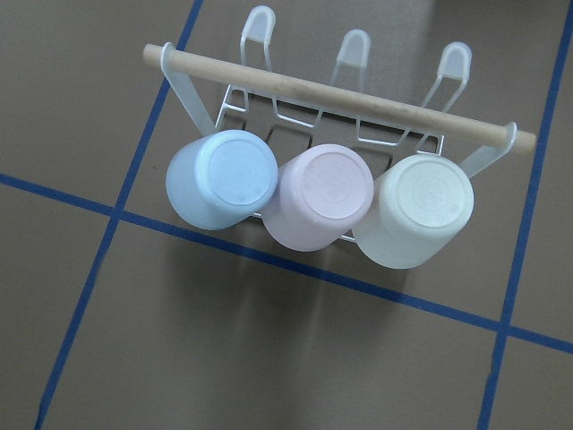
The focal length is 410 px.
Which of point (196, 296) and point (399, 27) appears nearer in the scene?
point (196, 296)

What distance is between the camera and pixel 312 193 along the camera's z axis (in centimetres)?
26.1

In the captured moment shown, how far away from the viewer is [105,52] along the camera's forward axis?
0.457 metres

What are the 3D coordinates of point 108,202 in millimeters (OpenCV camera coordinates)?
(-184, -12, 427)

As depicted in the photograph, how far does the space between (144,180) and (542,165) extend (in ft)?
1.345

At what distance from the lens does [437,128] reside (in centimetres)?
25.3

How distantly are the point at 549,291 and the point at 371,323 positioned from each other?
0.176 meters

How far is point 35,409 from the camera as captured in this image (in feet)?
1.292

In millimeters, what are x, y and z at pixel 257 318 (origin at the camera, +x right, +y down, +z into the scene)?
(-29, 102, 404)

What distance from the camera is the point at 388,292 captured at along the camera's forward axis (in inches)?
15.90

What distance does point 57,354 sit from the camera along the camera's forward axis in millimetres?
402

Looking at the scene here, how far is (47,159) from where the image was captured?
1.433 ft

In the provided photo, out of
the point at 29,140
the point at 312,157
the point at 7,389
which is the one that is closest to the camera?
the point at 312,157

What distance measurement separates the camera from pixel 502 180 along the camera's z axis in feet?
1.384

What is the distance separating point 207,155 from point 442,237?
15.7 cm

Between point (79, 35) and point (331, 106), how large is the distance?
1.165 feet

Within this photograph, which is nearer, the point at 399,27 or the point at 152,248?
the point at 152,248

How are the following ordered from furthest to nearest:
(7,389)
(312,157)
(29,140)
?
(29,140) → (7,389) → (312,157)

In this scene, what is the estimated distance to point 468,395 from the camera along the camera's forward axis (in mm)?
387

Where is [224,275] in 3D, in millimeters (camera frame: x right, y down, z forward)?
(-63, 61, 412)

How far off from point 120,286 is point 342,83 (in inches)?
12.21

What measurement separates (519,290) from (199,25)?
0.435 meters

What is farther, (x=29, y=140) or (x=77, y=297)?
(x=29, y=140)
